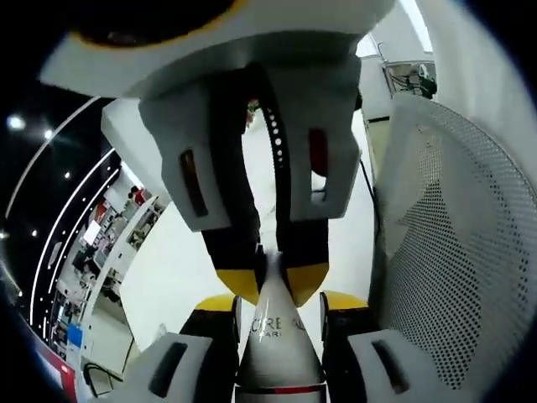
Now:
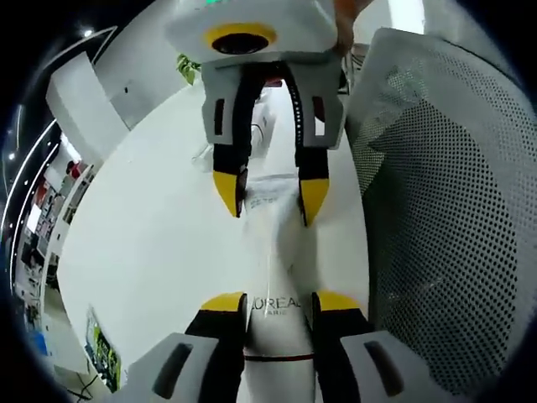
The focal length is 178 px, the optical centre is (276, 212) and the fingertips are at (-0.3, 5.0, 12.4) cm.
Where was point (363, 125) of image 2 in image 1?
[389, 195]
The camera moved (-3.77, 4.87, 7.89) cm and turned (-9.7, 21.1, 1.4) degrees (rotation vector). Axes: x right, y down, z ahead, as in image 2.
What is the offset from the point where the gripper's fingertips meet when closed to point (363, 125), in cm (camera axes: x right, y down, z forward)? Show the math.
Same point in image 1: (389, 195)
Lens distortion: large, but it mostly cancels out here
With the camera's turn undone = (389, 195) rotated by (9.7, -21.1, -1.4) degrees = (313, 166)
Shift in x = 313 - 363 = -50 px
Pixels from centre = 313 - 276 = 37 px
Depth = (focal length * move right - pixels from centre * move ahead) / shift = (178 * (-3.77) - 37 * 7.89) / (-50) = (-671.06 - 291.93) / (-50) = -962.99 / (-50) = 19.3 cm
Right of the camera ~ 11.4 cm
Down from the camera ~ -11.5 cm
From the fingertips = (right, down, depth) - fingertips = (11.4, -11.5, 19.3) - (-0.3, 5.0, 12.4) = (11.7, -16.5, 6.9) cm
Between the fingers? no
